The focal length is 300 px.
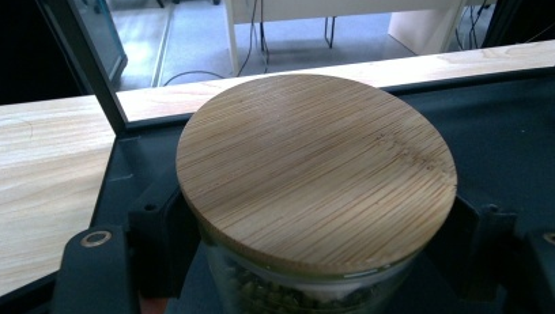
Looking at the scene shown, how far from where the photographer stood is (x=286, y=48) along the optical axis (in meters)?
1.96

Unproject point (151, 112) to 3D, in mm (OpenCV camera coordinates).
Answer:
(-109, -39, 255)

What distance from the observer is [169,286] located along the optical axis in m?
0.07

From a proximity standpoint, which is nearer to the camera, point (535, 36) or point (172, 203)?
point (172, 203)

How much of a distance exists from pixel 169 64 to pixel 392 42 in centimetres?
147.2

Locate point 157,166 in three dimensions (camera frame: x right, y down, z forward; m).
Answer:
(-0.077, 0.006, 0.188)

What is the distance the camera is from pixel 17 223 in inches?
6.78

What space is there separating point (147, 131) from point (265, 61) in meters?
1.70

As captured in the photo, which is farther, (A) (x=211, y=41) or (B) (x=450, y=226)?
(A) (x=211, y=41)

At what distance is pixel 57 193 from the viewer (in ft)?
0.62

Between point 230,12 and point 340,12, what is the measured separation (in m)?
0.51

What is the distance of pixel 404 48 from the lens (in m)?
1.93

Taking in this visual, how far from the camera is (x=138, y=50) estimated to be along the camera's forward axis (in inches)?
77.14

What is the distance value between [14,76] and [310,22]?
1.95 meters

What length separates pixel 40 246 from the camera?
0.528 ft

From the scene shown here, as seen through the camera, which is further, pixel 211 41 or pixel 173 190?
pixel 211 41

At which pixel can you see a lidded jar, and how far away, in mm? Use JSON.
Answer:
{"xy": [316, 177], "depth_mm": 57}

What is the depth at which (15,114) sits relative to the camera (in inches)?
10.04
